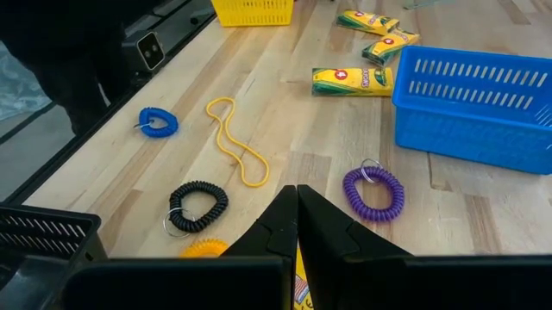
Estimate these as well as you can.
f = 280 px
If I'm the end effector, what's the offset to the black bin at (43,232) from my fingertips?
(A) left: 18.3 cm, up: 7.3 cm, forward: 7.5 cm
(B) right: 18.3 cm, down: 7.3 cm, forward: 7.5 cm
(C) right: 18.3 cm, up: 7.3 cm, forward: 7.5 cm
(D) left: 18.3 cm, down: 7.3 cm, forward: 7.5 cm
(D)
